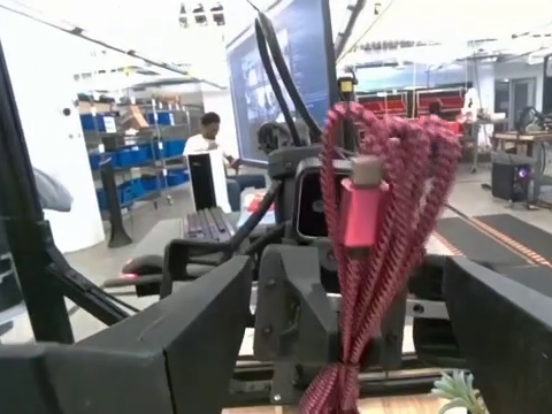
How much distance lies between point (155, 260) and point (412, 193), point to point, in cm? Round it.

91 cm.

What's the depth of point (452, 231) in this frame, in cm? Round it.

363 cm.

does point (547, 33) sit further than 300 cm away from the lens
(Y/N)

Y.

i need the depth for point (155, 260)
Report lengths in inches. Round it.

36 in.

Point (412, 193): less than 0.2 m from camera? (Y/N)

Y.

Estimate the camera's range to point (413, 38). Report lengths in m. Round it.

4.62 m.

